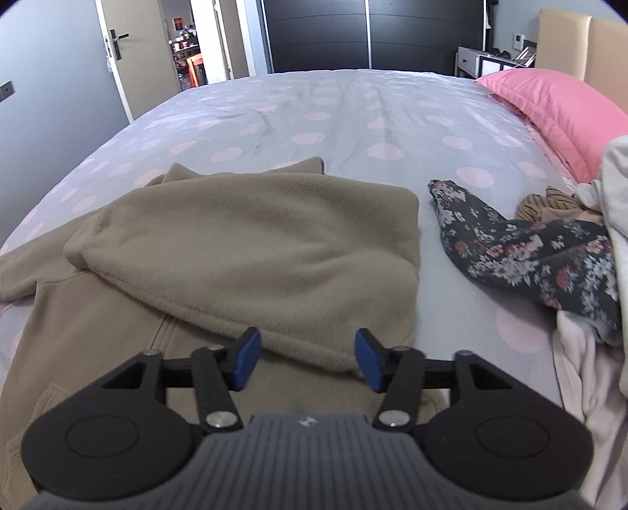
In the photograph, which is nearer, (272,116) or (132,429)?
(132,429)

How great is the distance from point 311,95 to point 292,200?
28.39 inches

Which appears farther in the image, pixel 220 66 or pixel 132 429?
pixel 220 66

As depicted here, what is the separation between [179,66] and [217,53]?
638 millimetres

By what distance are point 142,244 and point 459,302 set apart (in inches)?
13.90

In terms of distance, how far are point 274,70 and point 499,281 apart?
2.379 metres

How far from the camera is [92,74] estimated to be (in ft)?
3.948

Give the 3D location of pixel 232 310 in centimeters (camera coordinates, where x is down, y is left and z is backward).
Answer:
(4.0, 6.7, -24.8)

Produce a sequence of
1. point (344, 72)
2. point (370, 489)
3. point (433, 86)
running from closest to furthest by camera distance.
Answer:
point (370, 489) → point (433, 86) → point (344, 72)

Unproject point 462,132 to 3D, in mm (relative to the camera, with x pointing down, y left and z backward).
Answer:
(-313, -361, -580)

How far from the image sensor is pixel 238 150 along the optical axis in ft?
1.895

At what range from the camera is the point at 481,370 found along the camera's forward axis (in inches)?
2.96

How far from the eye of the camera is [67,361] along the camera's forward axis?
241mm

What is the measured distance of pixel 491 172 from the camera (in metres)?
0.456

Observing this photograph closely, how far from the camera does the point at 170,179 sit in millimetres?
354

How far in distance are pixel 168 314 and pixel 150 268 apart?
51 millimetres

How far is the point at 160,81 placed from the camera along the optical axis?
1829 millimetres

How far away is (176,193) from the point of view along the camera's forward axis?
0.322 meters

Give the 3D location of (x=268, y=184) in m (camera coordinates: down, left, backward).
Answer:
(-0.083, 0.044, -0.298)

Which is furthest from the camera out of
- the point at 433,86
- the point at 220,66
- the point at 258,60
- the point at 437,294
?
the point at 220,66

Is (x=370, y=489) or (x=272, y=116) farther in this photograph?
(x=272, y=116)

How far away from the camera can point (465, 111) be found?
69.1cm

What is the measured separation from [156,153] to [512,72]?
1155 millimetres
